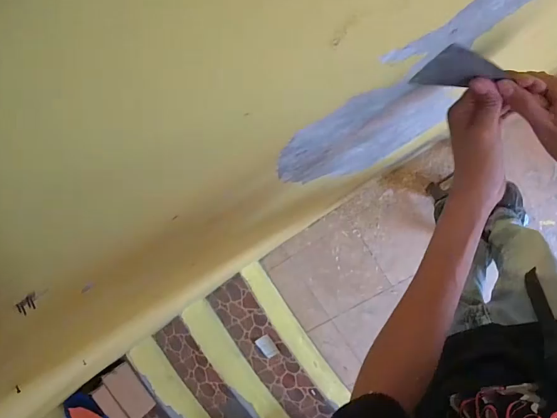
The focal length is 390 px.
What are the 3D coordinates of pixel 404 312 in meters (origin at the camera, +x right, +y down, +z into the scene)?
(0.116, 0.097, 0.338)

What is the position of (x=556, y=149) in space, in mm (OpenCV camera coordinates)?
(233, -57, 265)

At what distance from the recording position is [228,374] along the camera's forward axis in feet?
7.015

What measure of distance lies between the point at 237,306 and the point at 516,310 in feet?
5.388

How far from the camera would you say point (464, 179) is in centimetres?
30.6

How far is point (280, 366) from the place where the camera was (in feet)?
6.293

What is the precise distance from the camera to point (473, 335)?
0.458m

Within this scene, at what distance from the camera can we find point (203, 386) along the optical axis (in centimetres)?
187.4

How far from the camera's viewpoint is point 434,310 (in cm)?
32.4

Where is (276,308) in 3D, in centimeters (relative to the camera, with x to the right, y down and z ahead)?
(-2.5, 53.6, 207.8)

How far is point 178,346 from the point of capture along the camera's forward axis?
1899 mm

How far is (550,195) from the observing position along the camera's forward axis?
56.77 inches

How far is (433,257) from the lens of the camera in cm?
32.6

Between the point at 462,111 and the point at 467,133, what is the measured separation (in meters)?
0.021
